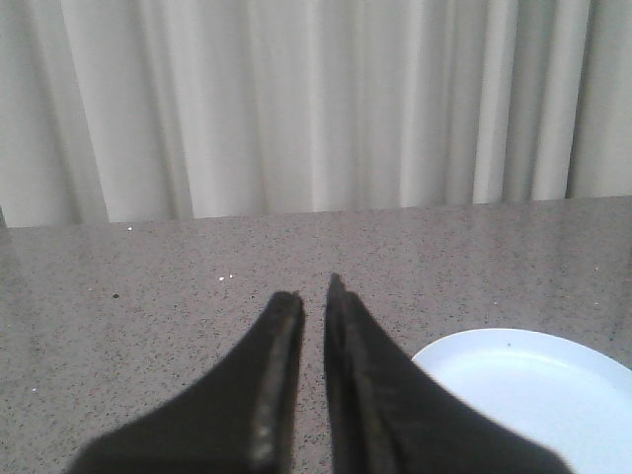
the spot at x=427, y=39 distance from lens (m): 0.63
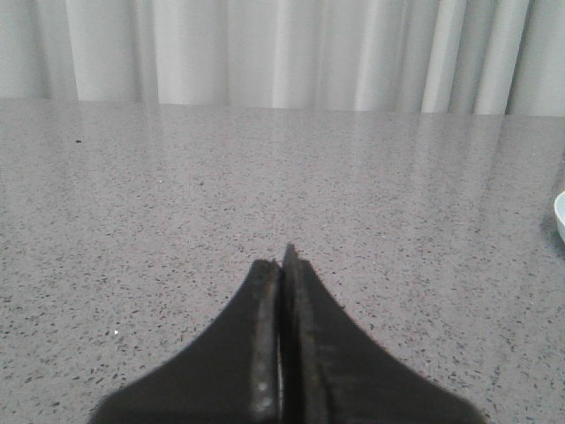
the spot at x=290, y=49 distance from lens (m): 0.66
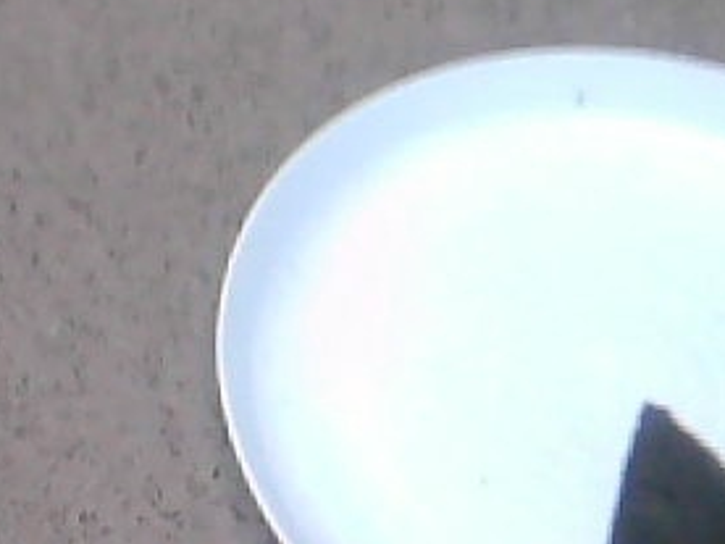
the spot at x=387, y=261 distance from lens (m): 0.32
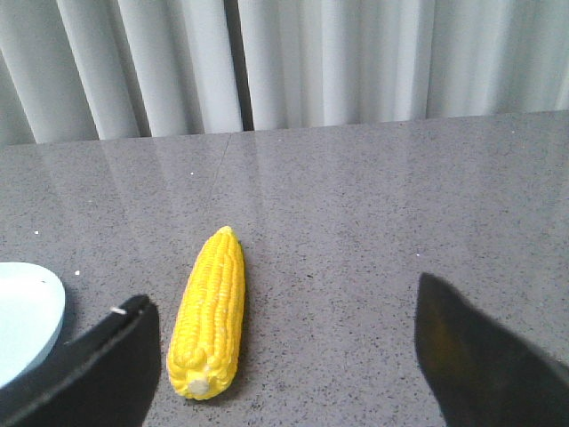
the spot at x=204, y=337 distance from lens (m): 0.29
